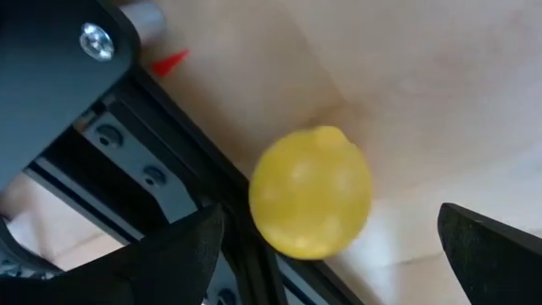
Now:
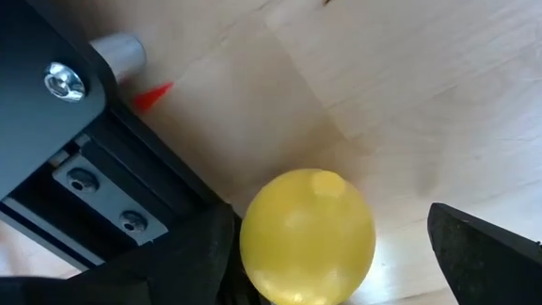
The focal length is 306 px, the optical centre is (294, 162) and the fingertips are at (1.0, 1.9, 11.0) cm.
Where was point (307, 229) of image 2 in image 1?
[311, 181]
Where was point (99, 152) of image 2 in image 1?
[123, 110]
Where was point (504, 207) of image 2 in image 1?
[502, 168]
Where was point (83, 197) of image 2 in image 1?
[108, 153]
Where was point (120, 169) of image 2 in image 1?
[142, 128]
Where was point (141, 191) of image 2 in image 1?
[161, 149]
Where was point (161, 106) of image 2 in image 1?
[177, 72]
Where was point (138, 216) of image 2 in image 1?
[158, 172]
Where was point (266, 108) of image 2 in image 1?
[273, 74]
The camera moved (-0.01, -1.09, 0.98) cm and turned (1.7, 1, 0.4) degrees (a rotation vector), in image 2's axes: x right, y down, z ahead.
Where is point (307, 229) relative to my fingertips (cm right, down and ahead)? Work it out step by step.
Same point in image 1: (311, 181)
Lens distortion: small
Corrected for the turn = (311, 181) rotated by (-1.7, -1, -0.4) degrees = (306, 190)
Parallax in y = 190 - 229 = -39 px
Pixels from centre = 190 - 162 = 28 px
Depth = (focal length * move down - pixels from centre * move ahead) / parallax = (306 * (-1.09) - 28 * 0.98) / (-39) = (-333.54 - 27.44) / (-39) = -360.98 / (-39) = 9.3 cm
Right of the camera = (x - centre x) * depth / focal length = (307 - 294) * 9.3 / 306 = 0.4 cm
Down from the camera = (y - centre y) * depth / focal length = (229 - 162) * 9.3 / 306 = 2.0 cm
Offset = (right, down, depth) - fingertips = (0.4, 2.0, 9.3) - (1.0, 1.9, 11.0) = (-0.6, 0.1, -1.7) cm
Between the fingers? yes
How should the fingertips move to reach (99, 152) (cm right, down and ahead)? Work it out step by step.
Same point in image 1: (123, 110)
Lens distortion: small
Corrected for the turn = (123, 110) rotated by (-1.7, -1, -0.4) degrees = (116, 120)
Parallax in y = 120 - 152 = -32 px
Pixels from centre = 120 - 162 = -42 px
Depth = (focal length * move down - pixels from centre * move ahead) / parallax = (306 * (-1.09) - (-42) * 0.98) / (-32) = (-333.54 - (-41.16)) / (-32) = -292.38 / (-32) = 9.1 cm
Right of the camera = (x - centre x) * depth / focal length = (99 - 294) * 9.1 / 306 = -5.8 cm
Down from the camera = (y - centre y) * depth / focal length = (152 - 162) * 9.1 / 306 = -0.3 cm
Offset = (right, down, depth) - fingertips = (-5.8, -0.3, 9.1) - (1.0, 1.9, 11.0) = (-6.8, -2.2, -1.9) cm
Between the fingers? no
